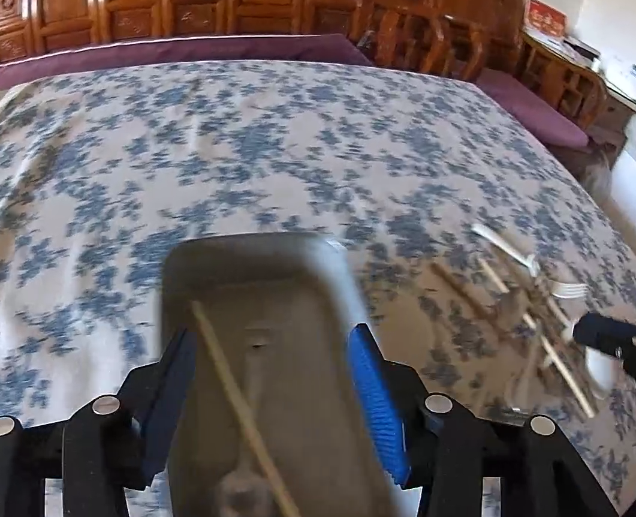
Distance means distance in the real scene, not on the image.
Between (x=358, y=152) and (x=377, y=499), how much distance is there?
0.369 m

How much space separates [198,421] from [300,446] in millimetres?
65

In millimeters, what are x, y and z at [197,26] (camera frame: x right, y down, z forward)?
(-386, -783, 1013)

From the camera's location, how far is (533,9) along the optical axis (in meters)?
1.222

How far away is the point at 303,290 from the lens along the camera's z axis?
11.04 inches

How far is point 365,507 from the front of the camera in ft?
0.617

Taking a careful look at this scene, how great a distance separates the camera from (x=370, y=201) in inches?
14.86

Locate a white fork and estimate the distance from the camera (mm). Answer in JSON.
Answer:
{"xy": [568, 292], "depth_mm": 335}

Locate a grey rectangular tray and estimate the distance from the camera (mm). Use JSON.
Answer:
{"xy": [334, 289], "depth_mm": 269}

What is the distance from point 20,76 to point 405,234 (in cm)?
116.0

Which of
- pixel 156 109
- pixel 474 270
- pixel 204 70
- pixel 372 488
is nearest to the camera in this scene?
pixel 372 488

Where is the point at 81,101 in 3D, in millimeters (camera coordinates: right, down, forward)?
(-350, -237, 433)

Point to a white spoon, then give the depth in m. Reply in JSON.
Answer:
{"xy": [508, 248], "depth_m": 0.361}

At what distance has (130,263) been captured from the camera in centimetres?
27.3

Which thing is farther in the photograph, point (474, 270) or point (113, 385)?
point (474, 270)

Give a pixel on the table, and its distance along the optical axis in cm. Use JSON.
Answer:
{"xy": [214, 146], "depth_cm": 39.7}

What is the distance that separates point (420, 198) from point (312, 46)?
0.887 m

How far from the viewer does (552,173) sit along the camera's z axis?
529mm

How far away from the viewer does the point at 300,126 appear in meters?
0.456

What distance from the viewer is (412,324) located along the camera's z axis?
11.25 inches

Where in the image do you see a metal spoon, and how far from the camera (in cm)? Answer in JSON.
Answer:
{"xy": [244, 493], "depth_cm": 18.0}

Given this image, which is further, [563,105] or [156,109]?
[563,105]
